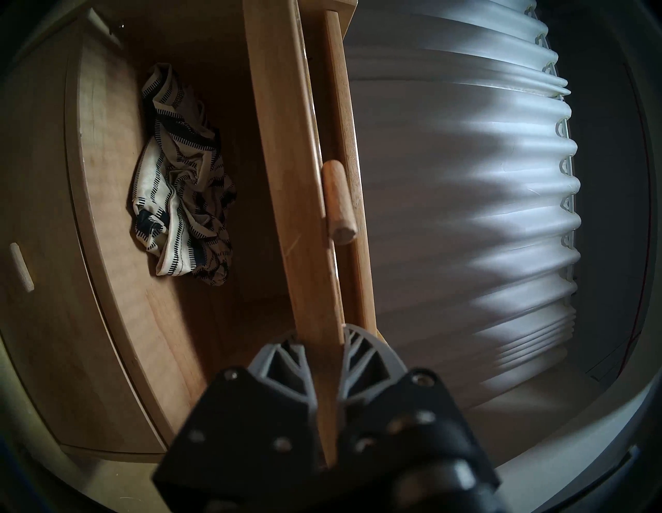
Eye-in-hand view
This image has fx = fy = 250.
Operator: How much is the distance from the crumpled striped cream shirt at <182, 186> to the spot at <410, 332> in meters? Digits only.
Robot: 1.262
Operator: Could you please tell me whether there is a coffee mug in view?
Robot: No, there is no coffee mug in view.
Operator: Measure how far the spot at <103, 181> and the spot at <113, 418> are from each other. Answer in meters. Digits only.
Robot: 0.194
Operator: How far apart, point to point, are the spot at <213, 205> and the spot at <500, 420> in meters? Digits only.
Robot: 2.070
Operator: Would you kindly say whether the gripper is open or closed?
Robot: The gripper is closed around the edge of a wooden panel.
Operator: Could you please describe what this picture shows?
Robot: A black and grey gripper holds the edge of a wooden drawer front, with a crumpled cream and dark striped cloth lying inside the drawer to the left and a white, ridged, pleated surface to the right.
